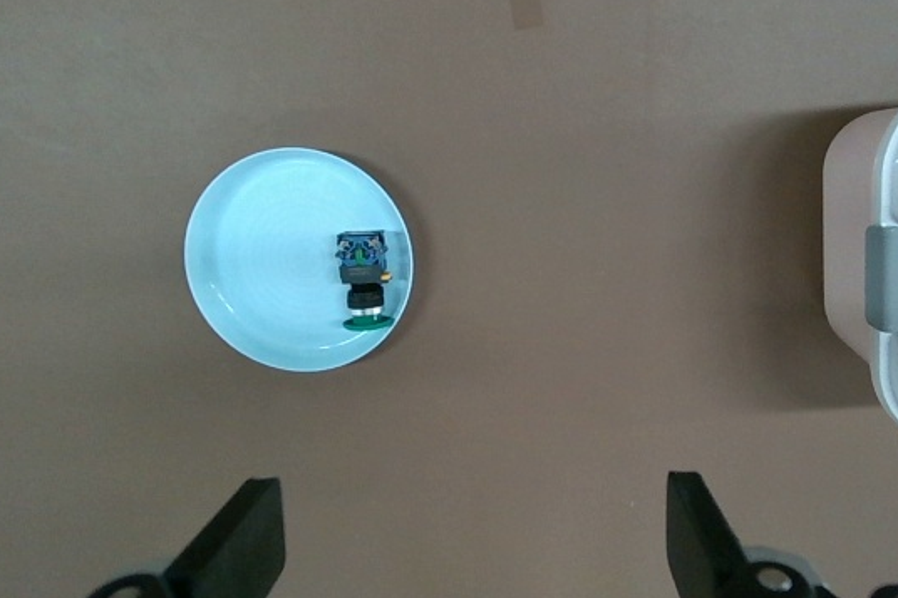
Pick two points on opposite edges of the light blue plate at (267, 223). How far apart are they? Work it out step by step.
Physical size ≈ 18.7 cm
Edge pixels: (216, 178), (381, 343)
Size in pixels = sqrt((381 - 216)^2 + (343 - 178)^2) = 233 px
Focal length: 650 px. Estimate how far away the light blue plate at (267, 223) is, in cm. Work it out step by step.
Distance = focal length * physical size / size in pixels = 650 * 18.7 / 233 = 52.2 cm
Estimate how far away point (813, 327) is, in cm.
55.0
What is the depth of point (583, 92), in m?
0.517
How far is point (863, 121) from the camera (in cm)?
47.2
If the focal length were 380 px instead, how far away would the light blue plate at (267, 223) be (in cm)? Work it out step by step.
Distance = focal length * physical size / size in pixels = 380 * 18.7 / 233 = 30.5 cm
